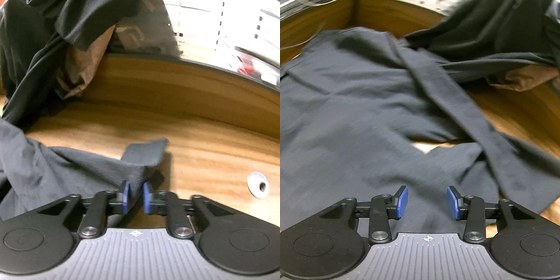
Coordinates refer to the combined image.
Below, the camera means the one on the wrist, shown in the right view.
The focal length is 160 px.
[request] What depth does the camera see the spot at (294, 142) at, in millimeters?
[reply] around 204 mm
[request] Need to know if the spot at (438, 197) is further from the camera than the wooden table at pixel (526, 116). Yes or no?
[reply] no
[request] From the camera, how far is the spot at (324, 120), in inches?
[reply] around 9.1 in
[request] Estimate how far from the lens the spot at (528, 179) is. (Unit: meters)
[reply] around 0.282 m
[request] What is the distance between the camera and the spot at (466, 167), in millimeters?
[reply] around 226 mm
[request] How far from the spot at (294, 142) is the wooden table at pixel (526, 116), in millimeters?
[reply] around 605 mm
